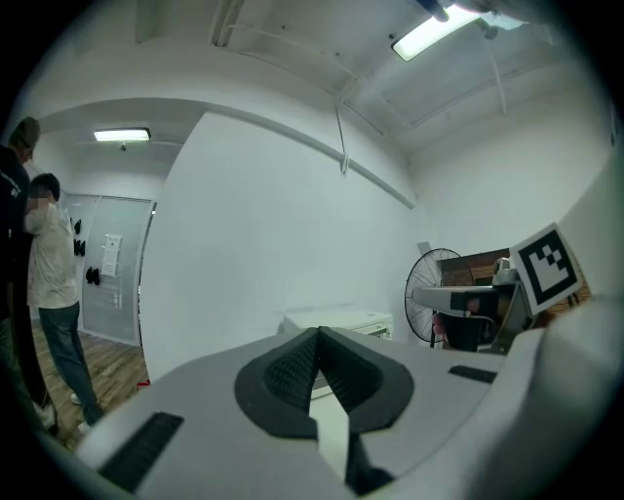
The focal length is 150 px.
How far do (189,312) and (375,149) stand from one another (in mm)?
2006

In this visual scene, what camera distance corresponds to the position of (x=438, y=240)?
1429 mm

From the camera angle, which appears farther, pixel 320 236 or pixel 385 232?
pixel 385 232

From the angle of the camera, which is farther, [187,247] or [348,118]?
[348,118]

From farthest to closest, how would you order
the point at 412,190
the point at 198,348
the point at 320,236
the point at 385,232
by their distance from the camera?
the point at 412,190, the point at 385,232, the point at 320,236, the point at 198,348

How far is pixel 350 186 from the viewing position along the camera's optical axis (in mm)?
1073

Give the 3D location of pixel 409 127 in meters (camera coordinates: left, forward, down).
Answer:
(-1.293, 1.408, -1.656)

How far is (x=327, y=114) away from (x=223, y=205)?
1246 millimetres

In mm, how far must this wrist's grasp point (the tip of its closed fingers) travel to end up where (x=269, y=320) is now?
601

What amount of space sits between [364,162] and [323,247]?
92.0 cm

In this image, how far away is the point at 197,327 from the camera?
451 mm

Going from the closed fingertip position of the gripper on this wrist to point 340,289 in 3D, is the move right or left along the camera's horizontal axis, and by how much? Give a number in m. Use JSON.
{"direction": "right", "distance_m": 0.154}

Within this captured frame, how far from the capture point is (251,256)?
623mm

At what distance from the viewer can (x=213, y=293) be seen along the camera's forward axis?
514 millimetres

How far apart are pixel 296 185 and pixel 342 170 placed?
464 millimetres

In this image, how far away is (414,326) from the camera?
92.7 cm

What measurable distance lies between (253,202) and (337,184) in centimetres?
62.8

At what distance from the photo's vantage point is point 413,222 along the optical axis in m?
1.640

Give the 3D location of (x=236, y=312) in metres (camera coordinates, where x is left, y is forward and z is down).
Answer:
(0.321, 0.547, 0.255)

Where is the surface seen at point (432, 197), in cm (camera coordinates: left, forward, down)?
(-153.0, 152.9, -68.5)

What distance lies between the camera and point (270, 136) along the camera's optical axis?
77.6 centimetres

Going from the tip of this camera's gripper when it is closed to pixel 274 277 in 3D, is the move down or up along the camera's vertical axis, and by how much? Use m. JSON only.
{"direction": "down", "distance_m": 0.071}

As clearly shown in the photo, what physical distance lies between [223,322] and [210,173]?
678 millimetres

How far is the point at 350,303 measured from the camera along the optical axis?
2.856ft

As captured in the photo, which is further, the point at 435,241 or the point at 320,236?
the point at 435,241

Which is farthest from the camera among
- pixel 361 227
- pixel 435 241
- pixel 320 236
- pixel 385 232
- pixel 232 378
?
pixel 435 241

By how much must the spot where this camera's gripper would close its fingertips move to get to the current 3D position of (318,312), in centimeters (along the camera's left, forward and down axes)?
(-1.7, 61.2, 26.0)
